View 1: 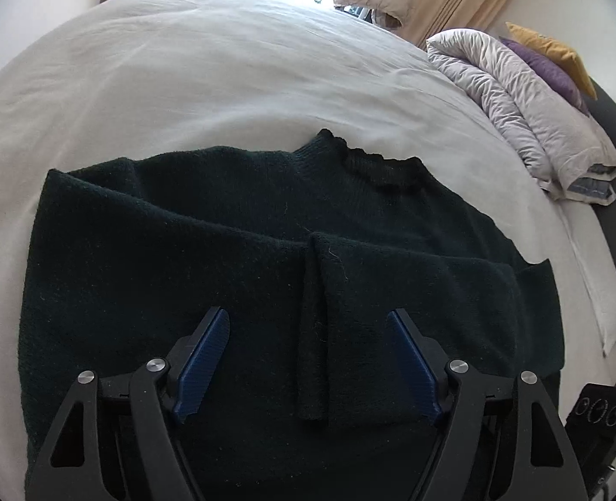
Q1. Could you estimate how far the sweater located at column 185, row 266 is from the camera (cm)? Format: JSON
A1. {"result_cm": 12.8}

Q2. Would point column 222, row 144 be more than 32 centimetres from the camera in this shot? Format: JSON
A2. {"result": false}

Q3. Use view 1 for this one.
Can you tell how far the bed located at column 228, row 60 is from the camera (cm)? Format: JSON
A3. {"result_cm": 27.9}

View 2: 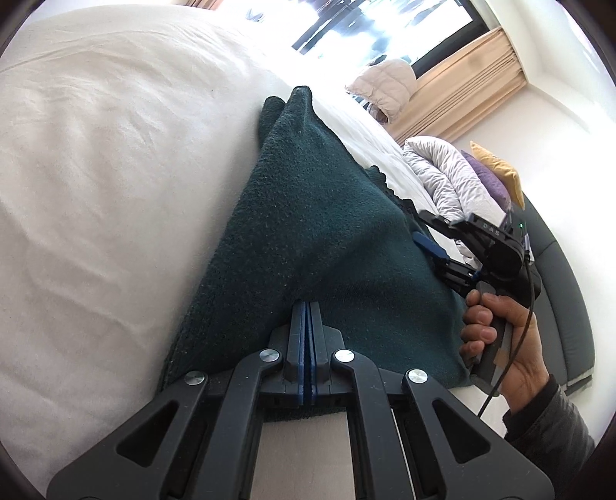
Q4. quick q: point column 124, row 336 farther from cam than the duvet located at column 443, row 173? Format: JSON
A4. {"result": false}

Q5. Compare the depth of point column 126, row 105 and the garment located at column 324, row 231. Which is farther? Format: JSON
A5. {"result": "garment located at column 324, row 231"}

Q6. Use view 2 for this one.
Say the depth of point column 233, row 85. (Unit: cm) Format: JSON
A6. {"result_cm": 18.9}

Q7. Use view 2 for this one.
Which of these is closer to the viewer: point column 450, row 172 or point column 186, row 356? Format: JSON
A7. {"result": "point column 186, row 356"}

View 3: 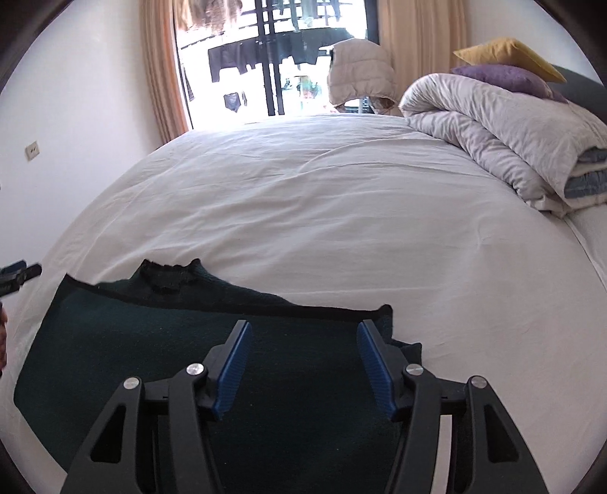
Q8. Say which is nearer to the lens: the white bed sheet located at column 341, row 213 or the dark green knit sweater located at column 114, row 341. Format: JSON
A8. {"result": "dark green knit sweater"}

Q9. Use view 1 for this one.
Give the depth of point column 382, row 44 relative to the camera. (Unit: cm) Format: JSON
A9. {"result_cm": 65.8}

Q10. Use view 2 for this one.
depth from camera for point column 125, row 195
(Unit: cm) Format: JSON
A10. {"result_cm": 7.8}

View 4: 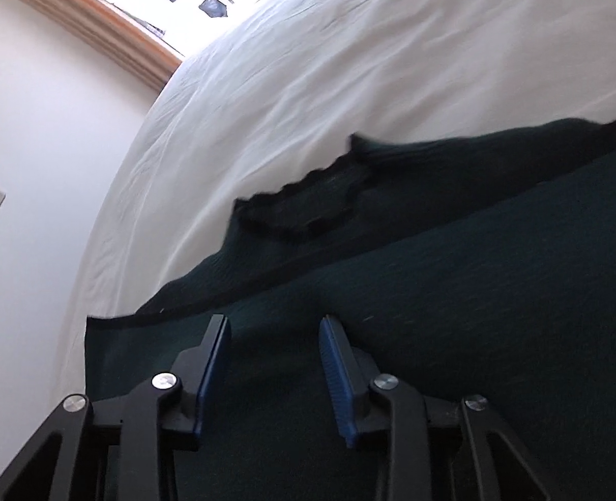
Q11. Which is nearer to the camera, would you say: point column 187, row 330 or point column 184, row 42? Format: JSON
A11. {"result": "point column 187, row 330"}

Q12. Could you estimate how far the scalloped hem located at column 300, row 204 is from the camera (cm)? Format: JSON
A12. {"result_cm": 16.9}

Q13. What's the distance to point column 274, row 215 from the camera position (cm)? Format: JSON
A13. {"result_cm": 17.6}

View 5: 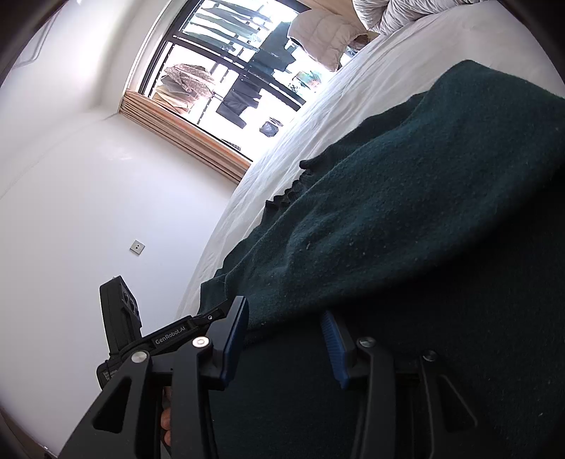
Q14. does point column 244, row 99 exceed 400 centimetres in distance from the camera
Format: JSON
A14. {"result": false}

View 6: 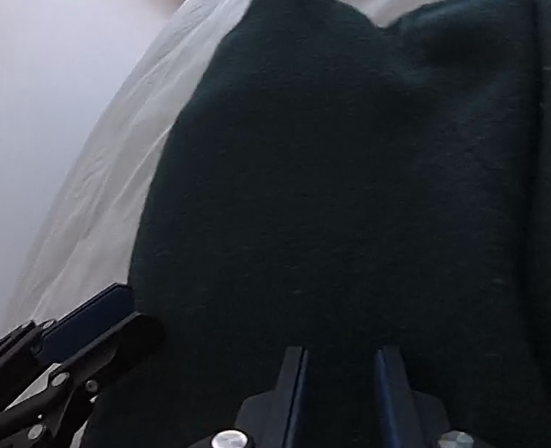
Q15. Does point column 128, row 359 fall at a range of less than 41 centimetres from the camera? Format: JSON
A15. {"result": true}

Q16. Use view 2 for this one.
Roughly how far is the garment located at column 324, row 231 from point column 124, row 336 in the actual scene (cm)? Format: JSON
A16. {"result_cm": 12.9}

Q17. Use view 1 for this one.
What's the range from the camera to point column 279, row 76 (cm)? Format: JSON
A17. {"result_cm": 29.2}

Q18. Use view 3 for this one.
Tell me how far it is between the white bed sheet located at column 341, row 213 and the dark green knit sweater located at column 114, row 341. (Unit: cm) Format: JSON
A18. {"result_cm": 35.1}

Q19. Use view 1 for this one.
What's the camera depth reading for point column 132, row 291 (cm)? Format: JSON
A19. {"result_cm": 11.4}

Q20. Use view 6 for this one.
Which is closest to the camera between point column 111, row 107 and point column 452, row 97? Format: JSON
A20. {"result": "point column 452, row 97"}

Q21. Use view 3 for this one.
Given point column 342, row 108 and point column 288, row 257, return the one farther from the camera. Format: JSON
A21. {"result": "point column 342, row 108"}

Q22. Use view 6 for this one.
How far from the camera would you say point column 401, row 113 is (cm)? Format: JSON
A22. {"result_cm": 18.8}

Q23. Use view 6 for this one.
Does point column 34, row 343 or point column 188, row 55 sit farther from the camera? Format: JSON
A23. {"result": "point column 188, row 55"}

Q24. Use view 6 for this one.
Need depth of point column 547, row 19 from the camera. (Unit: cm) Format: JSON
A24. {"result_cm": 16.6}

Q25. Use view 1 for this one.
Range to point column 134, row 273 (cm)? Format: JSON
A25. {"result_cm": 11.7}

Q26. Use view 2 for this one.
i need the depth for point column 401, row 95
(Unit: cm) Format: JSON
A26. {"result_cm": 164.5}

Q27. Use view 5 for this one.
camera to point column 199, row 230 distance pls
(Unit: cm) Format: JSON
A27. {"result_cm": 179.3}

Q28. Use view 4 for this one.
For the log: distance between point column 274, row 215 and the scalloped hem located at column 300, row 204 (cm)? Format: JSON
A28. {"result_cm": 1.7}

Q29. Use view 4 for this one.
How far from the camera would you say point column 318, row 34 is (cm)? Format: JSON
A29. {"result_cm": 29.1}

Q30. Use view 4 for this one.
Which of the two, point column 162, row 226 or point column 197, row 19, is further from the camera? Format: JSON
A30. {"result": "point column 197, row 19"}

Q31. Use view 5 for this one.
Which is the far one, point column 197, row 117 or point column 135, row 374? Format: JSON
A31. {"result": "point column 197, row 117"}

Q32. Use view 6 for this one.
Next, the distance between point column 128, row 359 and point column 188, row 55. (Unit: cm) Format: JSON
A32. {"result_cm": 56.7}

